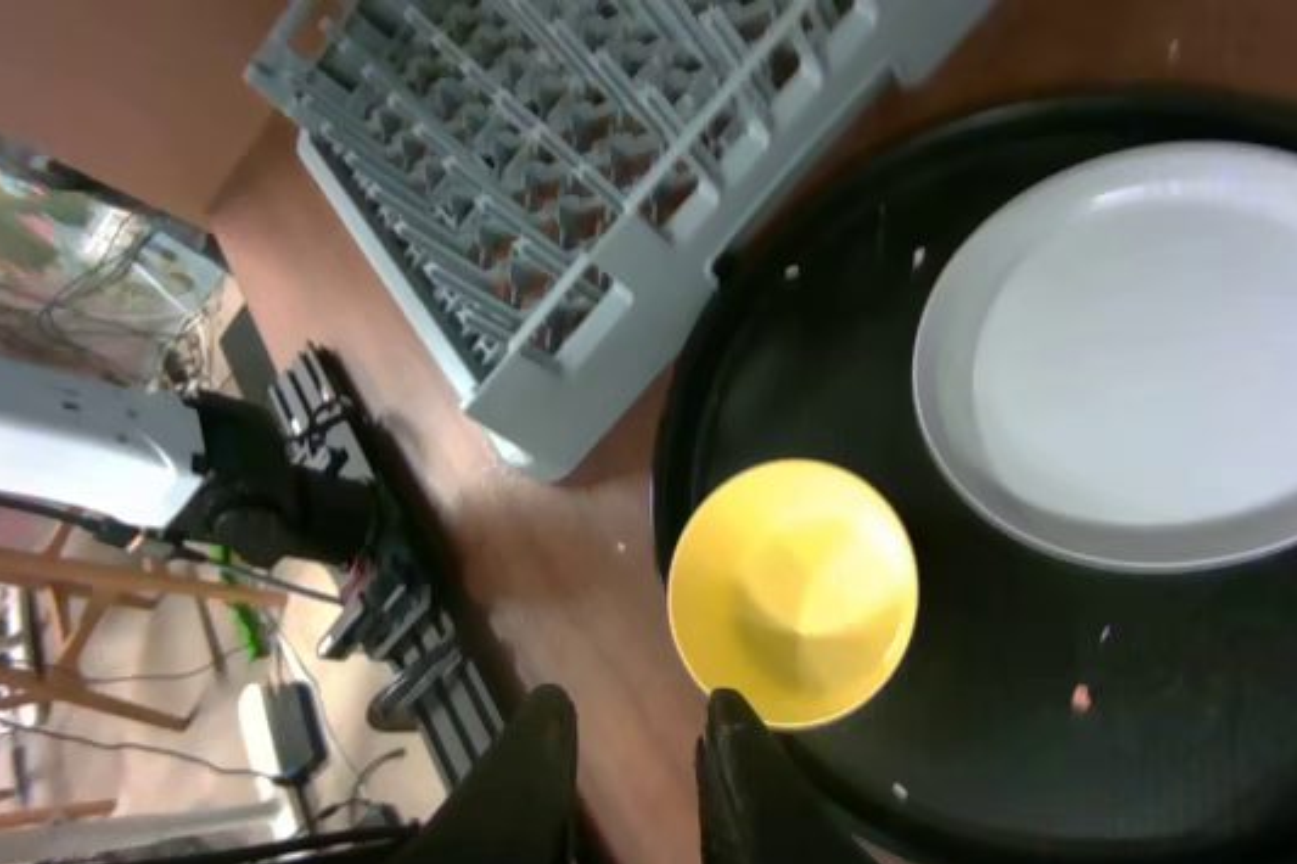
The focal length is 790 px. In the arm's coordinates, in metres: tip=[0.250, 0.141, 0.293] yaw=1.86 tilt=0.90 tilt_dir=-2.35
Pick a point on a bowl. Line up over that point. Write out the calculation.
Bowl: at (796, 592)
Spot straight below the gripper: (998, 710)
Gap right in the image: about -0.088 m
Gap up in the image: about 0.056 m
Image right, in the arm's axes = (cos(yaw), sin(yaw)) = (cos(1.86), sin(1.86)) = (-0.285, 0.958)
Image up, in the arm's axes = (-sin(yaw), cos(yaw)) = (-0.958, -0.285)
Move = gap right * image right + gap up * image up = -0.088 * (-0.285, 0.958) + 0.056 * (-0.958, -0.285) = (-0.029, -0.100) m
Goal = tip + move = (0.250, 0.141) + (-0.029, -0.100) = (0.221, 0.041) m
Distance to move = sqrt((-0.029)^2 + (-0.100)^2) = 0.104 m
Lined up to begin with (within 0.02 m)? 0.104 >= 0.02, so no
